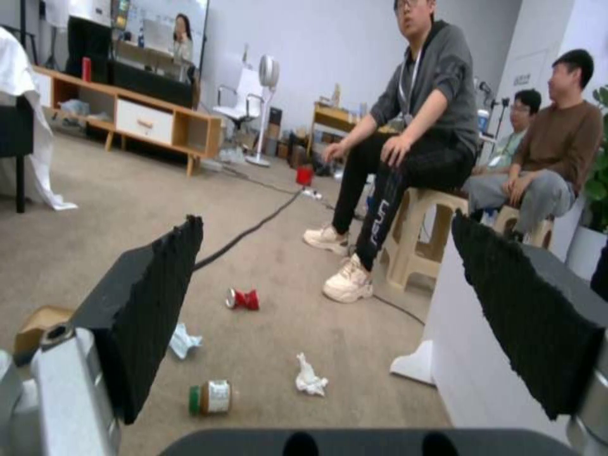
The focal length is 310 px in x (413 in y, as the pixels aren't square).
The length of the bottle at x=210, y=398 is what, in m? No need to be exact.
~0.09 metres
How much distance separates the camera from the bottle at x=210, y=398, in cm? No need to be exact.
~67 centimetres
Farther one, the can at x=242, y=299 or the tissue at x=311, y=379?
the can
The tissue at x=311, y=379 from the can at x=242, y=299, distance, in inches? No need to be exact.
~14 inches
